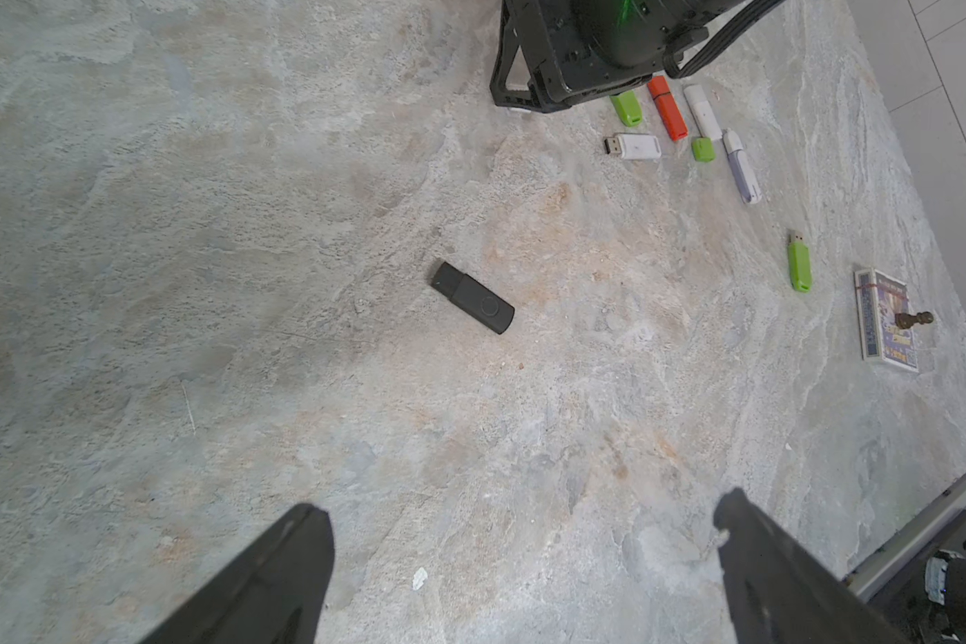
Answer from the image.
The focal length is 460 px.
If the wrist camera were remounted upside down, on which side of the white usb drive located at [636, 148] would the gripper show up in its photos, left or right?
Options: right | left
right
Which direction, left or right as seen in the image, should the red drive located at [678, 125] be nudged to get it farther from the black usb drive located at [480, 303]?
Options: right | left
right
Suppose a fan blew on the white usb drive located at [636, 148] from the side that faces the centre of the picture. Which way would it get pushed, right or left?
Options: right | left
right
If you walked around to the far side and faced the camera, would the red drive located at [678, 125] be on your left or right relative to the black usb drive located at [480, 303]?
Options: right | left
left
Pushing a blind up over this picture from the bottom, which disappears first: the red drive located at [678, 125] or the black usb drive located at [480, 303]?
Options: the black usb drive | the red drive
the black usb drive
